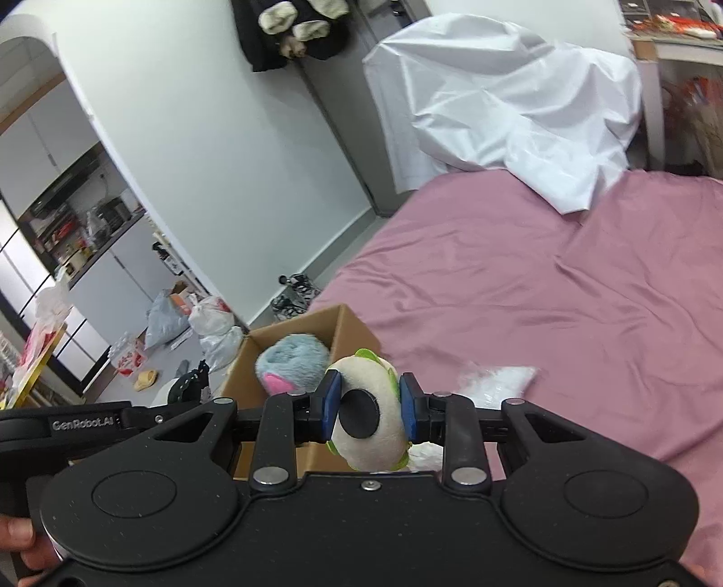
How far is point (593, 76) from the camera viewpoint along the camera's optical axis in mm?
434

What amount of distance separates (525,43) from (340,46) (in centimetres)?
77.2

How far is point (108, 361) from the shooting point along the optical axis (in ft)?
7.260

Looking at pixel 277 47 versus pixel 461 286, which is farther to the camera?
pixel 277 47

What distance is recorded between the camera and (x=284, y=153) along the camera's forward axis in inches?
55.21

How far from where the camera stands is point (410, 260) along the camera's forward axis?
0.526 metres

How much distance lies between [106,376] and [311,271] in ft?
6.823

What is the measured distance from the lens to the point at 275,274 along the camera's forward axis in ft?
4.918

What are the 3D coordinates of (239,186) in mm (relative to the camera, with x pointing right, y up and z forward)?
(-555, 474, 1302)

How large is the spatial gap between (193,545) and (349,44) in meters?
1.489

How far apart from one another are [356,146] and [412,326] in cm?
137.5

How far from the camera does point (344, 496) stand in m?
0.052

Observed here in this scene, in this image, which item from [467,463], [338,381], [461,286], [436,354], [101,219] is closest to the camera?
[467,463]

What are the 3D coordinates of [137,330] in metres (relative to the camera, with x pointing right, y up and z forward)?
(-1.714, -0.234, 2.041)

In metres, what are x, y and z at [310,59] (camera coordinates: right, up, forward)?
(-0.276, 1.096, 1.250)

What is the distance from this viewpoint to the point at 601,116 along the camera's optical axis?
0.470m

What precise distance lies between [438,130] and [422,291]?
409mm

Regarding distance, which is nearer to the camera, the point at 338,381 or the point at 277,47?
the point at 338,381

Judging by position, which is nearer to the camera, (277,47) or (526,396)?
(526,396)

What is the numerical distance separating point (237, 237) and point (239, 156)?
1.159 ft

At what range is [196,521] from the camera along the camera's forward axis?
0.131 feet

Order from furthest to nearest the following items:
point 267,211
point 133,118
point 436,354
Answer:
point 267,211
point 133,118
point 436,354

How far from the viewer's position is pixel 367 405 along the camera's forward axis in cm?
12.9
